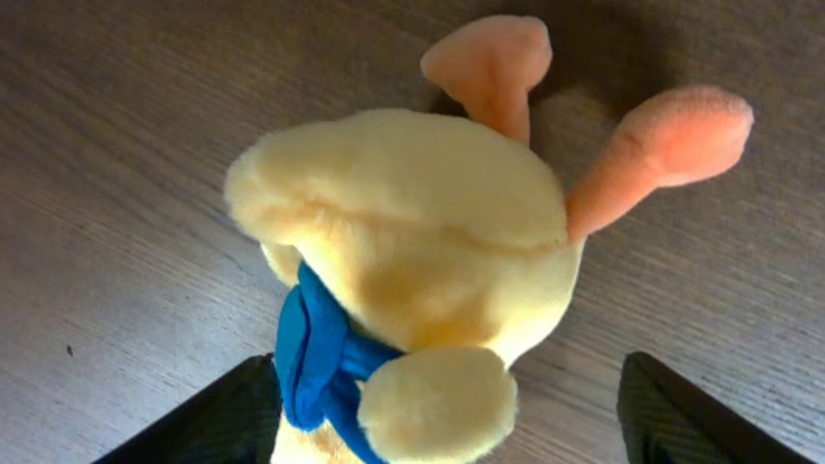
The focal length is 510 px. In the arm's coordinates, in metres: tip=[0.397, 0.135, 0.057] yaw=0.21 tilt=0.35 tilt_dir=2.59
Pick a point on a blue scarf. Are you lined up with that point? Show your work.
Blue scarf: at (319, 360)
Spot straight below the gripper: (450, 382)
Gap right in the picture: about -0.031 m
Gap up in the picture: about -0.004 m
Picture right, in the arm's axes = (cos(yaw), sin(yaw)) = (cos(0.21), sin(0.21)) = (0.978, 0.208)
Picture up, in the arm's axes = (-sin(yaw), cos(yaw)) = (-0.208, 0.978)
Move = gap right * picture right + gap up * picture up = -0.031 * (0.978, 0.208) + (-0.004) * (-0.208, 0.978) = (-0.029, -0.010) m
Goal = tip + move = (0.397, 0.135) + (-0.029, -0.010) = (0.368, 0.125) m
Length of the move = sqrt((-0.029)^2 + (-0.010)^2) = 0.031 m
Lined up (within 0.02 m)? 0.031 >= 0.02, so no
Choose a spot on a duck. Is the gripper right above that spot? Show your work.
Duck: at (421, 256)
Spot straight below the gripper: (450, 382)
Gap right in the picture: about -0.009 m
Gap up in the picture: about 0.022 m
Picture right, in the arm's axes = (cos(yaw), sin(yaw)) = (cos(0.21), sin(0.21)) = (0.978, 0.208)
Picture up, in the arm's axes = (-sin(yaw), cos(yaw)) = (-0.208, 0.978)
Move = gap right * picture right + gap up * picture up = -0.009 * (0.978, 0.208) + 0.022 * (-0.208, 0.978) = (-0.013, 0.020) m
Goal = tip + move = (0.397, 0.135) + (-0.013, 0.020) = (0.384, 0.155) m
Length of the move = sqrt((-0.013)^2 + 0.020^2) = 0.024 m
Lined up (within 0.02 m)? 0.024 >= 0.02, so no
